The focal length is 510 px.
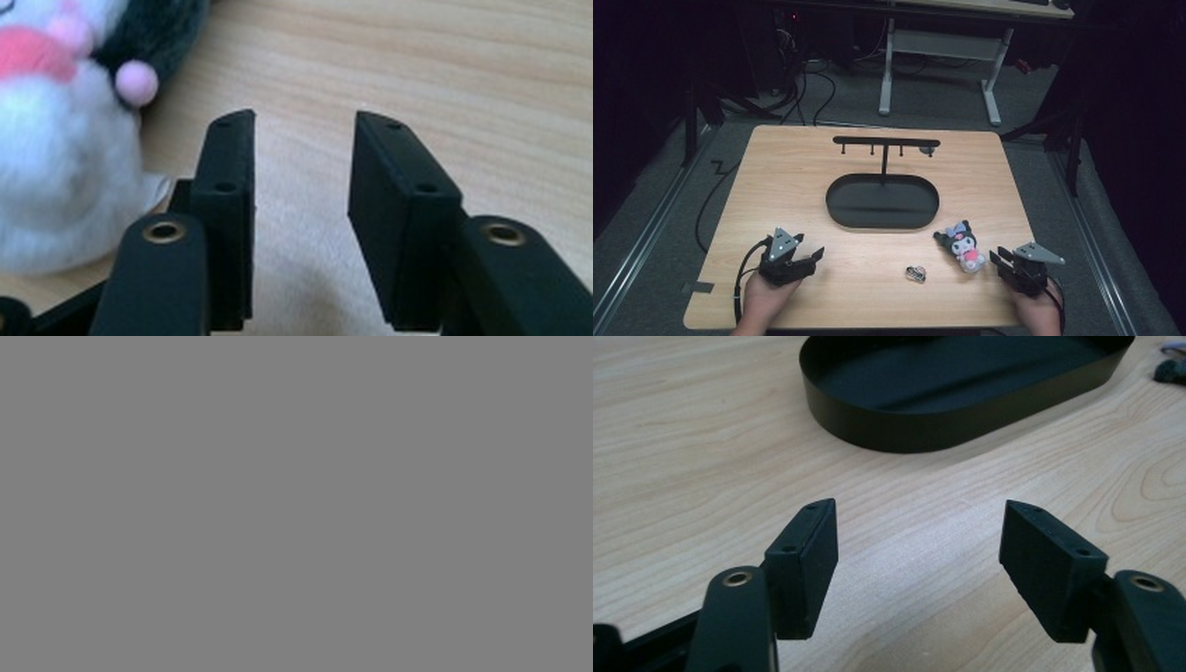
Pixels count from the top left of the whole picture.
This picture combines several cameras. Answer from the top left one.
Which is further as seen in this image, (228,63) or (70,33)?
(228,63)

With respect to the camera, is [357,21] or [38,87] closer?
[38,87]

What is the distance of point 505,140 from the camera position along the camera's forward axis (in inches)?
6.05

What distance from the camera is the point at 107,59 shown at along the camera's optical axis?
110 millimetres

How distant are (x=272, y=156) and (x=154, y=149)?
3.4 cm

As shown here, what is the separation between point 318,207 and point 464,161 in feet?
0.150

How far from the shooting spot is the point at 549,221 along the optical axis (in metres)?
0.141

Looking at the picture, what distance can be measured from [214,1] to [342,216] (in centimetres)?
9.1

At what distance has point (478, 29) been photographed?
17.7 cm

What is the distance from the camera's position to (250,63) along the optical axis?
16.0 centimetres

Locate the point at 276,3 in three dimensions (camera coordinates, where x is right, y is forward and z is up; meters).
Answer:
(-0.007, 0.176, 0.058)

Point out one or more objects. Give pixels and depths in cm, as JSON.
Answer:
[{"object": "plush toy", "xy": [24, 77], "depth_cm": 8.5}]

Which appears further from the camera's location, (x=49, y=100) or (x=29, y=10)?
(x=29, y=10)

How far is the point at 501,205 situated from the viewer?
142mm

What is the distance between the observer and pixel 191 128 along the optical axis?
0.146m

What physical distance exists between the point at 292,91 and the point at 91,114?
0.248ft

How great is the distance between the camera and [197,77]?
0.156 m

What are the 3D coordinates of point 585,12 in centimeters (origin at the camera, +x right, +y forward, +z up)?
(10.4, 18.6, 5.7)
